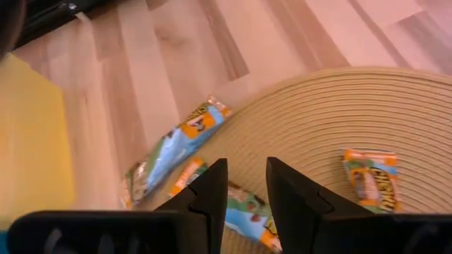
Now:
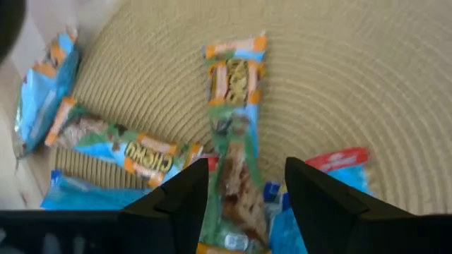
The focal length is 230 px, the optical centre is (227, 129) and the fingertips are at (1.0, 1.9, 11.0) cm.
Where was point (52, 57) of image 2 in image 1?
[202, 123]
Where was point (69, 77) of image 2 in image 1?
[203, 141]
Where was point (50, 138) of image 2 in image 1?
[173, 190]
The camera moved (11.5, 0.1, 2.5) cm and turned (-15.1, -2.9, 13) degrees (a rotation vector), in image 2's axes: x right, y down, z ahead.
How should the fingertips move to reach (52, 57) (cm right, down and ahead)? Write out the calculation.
Match in image 1: (202, 123)
Lens distortion: small
Without the rotation = (202, 123) rotated by (15.1, 2.9, -13) degrees = (205, 66)
Disparity in x = 205 - 52 = 153 px
Pixels from centre = 205 - 227 = -22 px
Depth = (focal length × move right - pixels from centre × move ahead) / disparity = (230 × 11.5 - (-22) × 2.5) / 153 = (2645 - (-55)) / 153 = 2700 / 153 = 17.6 cm
Right of the camera ≈ -13.6 cm
Down from the camera ≈ -5.6 cm
From the fingertips = (right, down, depth) - fingertips = (-13.6, -5.6, 17.6) - (1.0, 1.9, 11.0) = (-14.6, -7.5, 6.6) cm
Would closing now pinch that exact spot? no
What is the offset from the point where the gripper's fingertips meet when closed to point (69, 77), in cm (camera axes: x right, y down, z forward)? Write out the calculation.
Match in image 1: (203, 141)
Lens distortion: small
Without the rotation = (203, 141) rotated by (15.1, 2.9, -13) degrees = (211, 84)
Disparity in x = 211 - 69 = 142 px
Pixels from centre = 211 - 227 = -16 px
Depth = (focal length × move right - pixels from centre × move ahead) / disparity = (230 × 11.5 - (-16) × 2.5) / 142 = (2645 - (-40)) / 142 = 2685 / 142 = 18.9 cm
Right of the camera ≈ -13.2 cm
Down from the camera ≈ -4.3 cm
From the fingertips = (right, down, depth) - fingertips = (-13.2, -4.3, 18.9) - (1.0, 1.9, 11.0) = (-14.2, -6.2, 7.9) cm
Would closing now pinch that exact spot? no
